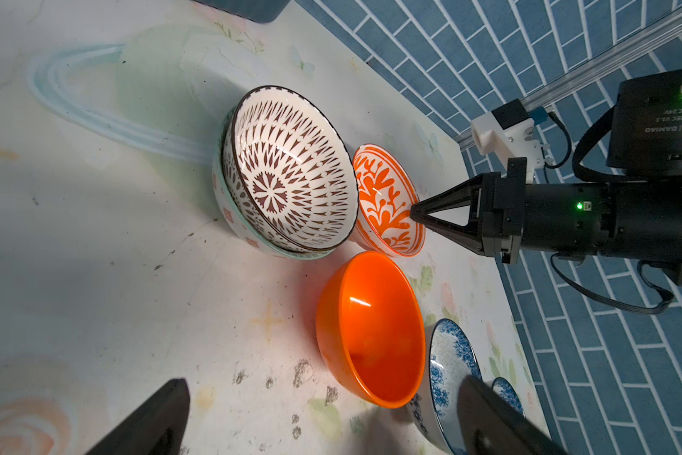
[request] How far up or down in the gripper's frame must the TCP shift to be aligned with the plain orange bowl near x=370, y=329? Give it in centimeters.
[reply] 11.6 down
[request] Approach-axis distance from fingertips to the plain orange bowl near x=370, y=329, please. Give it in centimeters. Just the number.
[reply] 13.2
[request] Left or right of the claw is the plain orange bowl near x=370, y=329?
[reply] right
